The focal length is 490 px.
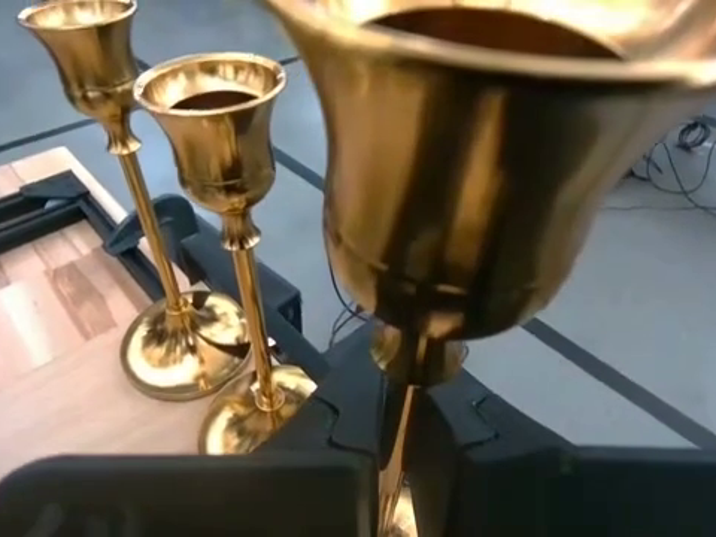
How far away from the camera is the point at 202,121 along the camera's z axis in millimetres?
101

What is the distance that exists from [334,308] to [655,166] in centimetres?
170.7

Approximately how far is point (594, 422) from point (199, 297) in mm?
1345

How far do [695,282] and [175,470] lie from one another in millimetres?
2063

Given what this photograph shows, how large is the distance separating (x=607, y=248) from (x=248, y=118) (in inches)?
77.84

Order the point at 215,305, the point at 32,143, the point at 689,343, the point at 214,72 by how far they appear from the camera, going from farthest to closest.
1. the point at 32,143
2. the point at 689,343
3. the point at 215,305
4. the point at 214,72

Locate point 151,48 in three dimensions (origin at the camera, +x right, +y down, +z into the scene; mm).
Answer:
(-1340, -1425, 3075)

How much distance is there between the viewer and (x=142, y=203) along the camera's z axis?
0.605 ft

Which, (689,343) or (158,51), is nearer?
(689,343)

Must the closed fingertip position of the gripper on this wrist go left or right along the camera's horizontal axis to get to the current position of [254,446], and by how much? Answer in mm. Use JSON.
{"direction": "left", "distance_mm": 49}

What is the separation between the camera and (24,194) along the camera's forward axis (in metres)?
0.539

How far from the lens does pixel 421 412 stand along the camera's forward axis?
0.079 metres

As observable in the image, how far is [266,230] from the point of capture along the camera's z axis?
1.809m

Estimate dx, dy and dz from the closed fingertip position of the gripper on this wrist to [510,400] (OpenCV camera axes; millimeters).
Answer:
(417, 348, 1245)

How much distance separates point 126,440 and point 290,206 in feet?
5.758

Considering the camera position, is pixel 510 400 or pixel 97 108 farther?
pixel 510 400

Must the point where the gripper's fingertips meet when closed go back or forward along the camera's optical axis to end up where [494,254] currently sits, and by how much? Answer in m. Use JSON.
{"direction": "back", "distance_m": 0.052}

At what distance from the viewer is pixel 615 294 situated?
5.458 ft

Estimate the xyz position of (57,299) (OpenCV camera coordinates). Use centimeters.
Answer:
(-29.3, 3.0, 45.8)

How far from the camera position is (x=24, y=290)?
465mm

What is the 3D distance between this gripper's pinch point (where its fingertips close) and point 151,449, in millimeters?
149

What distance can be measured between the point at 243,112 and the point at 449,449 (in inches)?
3.12

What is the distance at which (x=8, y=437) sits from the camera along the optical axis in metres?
0.206

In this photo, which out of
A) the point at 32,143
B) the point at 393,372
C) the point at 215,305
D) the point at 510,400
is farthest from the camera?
the point at 32,143

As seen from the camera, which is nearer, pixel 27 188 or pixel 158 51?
pixel 27 188

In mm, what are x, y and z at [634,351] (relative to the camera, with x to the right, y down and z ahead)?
(841, 252, 1494)

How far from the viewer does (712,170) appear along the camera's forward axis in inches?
88.31
